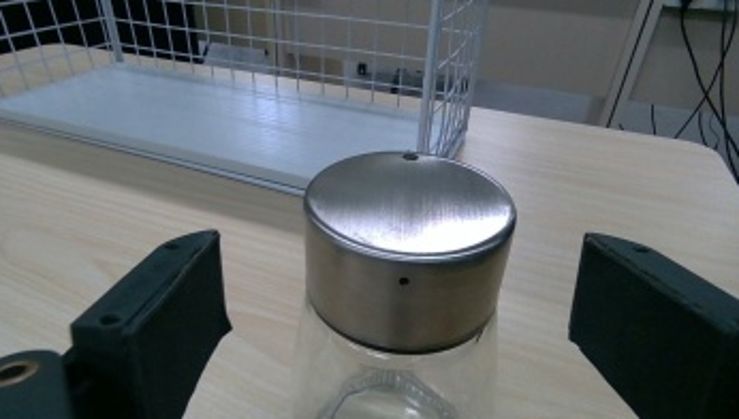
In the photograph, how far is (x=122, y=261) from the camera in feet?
0.824

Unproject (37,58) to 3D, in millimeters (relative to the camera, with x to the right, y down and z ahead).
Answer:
(-415, -189, 569)

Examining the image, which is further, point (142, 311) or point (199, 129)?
point (199, 129)

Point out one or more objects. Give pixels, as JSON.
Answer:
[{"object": "glass jar", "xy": [396, 396]}]

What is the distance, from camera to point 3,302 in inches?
8.72

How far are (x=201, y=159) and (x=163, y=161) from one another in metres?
0.042

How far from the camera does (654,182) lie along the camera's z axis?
0.355 meters

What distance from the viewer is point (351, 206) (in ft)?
0.367

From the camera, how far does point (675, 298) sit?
7.3 centimetres

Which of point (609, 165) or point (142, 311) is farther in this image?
point (609, 165)

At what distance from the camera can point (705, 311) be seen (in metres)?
0.069

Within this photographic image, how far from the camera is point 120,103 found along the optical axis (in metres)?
0.422

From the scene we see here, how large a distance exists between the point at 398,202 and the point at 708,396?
0.069 metres

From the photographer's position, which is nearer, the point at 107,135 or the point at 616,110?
the point at 107,135

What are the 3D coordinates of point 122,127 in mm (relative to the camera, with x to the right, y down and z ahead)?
(-206, -69, 382)

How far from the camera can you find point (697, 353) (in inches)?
2.69

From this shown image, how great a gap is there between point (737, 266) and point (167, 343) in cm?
31.5

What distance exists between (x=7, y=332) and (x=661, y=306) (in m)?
0.254
